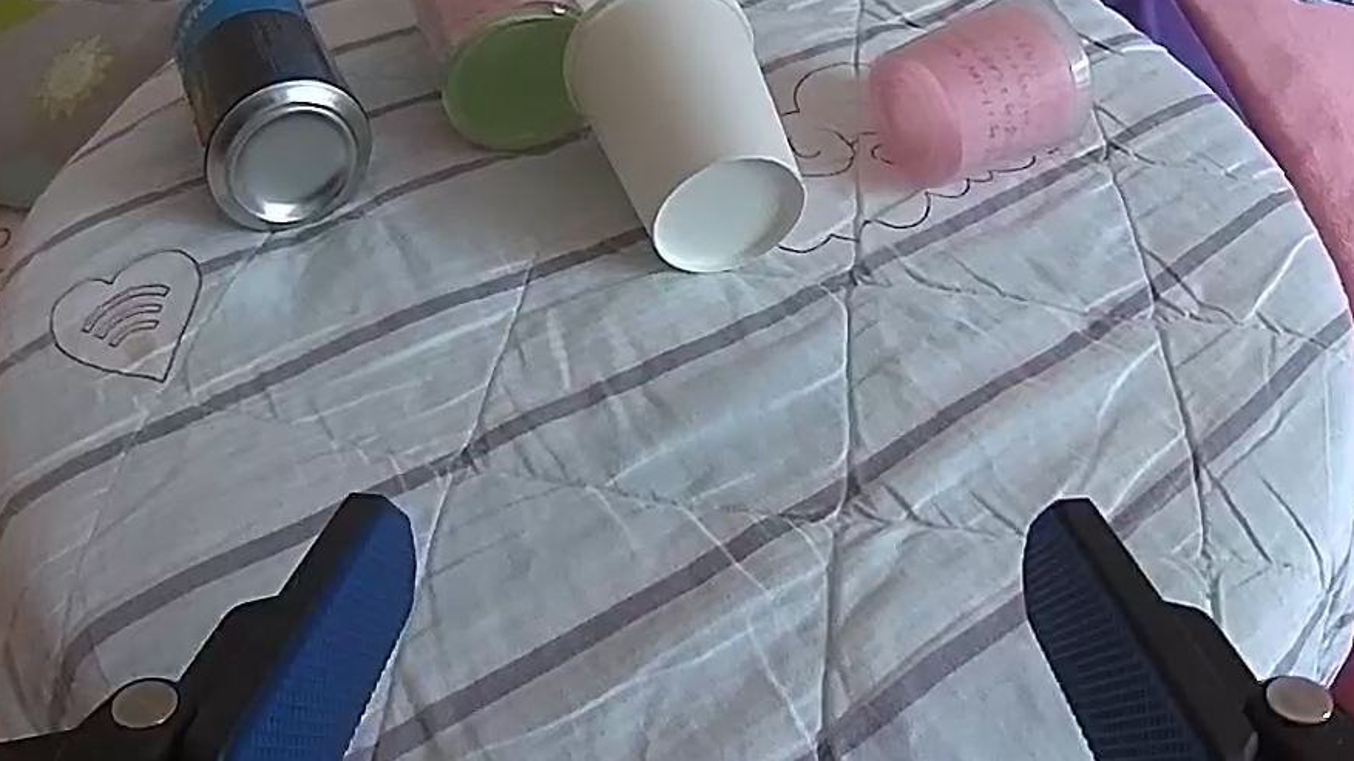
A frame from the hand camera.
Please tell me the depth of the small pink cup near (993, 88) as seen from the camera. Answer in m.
0.33 meters.

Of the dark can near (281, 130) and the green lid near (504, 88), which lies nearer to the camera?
The dark can.

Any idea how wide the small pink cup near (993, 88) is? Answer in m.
0.06 meters.

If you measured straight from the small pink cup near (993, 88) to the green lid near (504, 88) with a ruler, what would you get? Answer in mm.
183 millimeters.

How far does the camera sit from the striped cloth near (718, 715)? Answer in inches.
8 inches.

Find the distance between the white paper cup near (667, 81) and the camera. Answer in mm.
314 millimeters.

